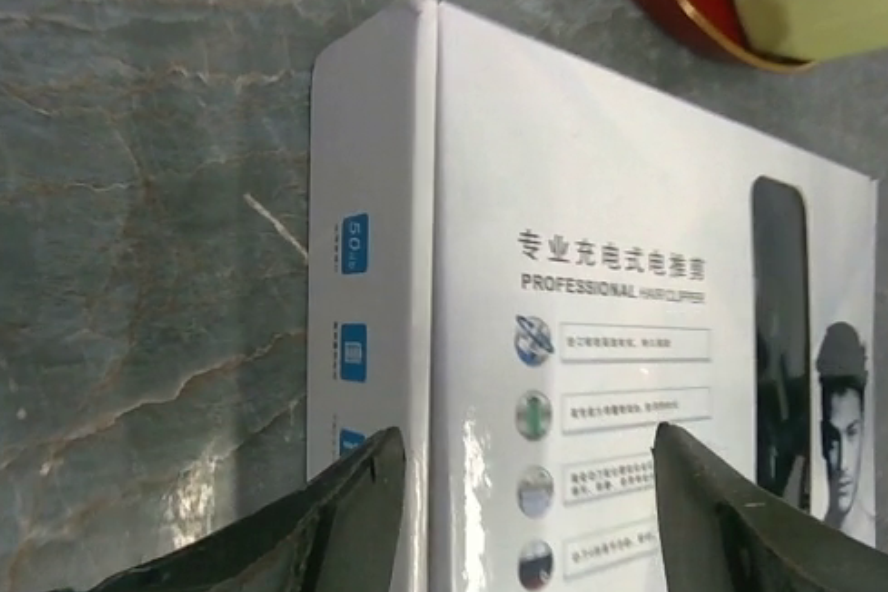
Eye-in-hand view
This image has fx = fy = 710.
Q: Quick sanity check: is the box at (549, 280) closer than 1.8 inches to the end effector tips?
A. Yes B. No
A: B
